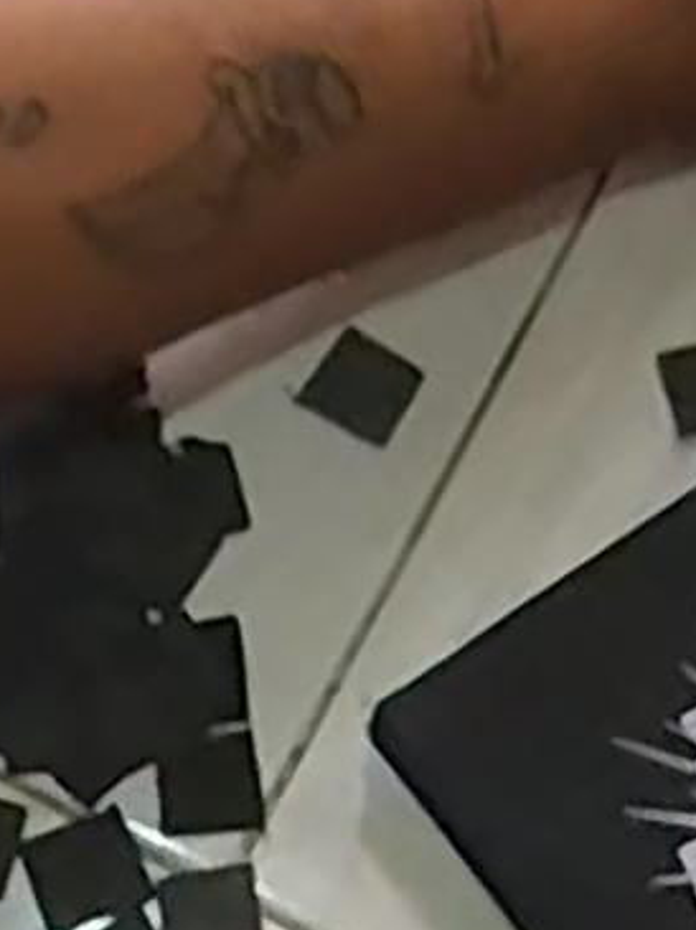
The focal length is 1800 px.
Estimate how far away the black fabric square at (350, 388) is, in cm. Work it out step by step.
Edge pixels: (318, 363), (406, 414)
True span ~ 3.3 cm
Span in the image = sqrt((406 - 318)**2 + (414 - 363)**2) = 102 px
Distance = focal length * true span / span in the image = 1800 * 3.3 / 102 = 58.2 cm
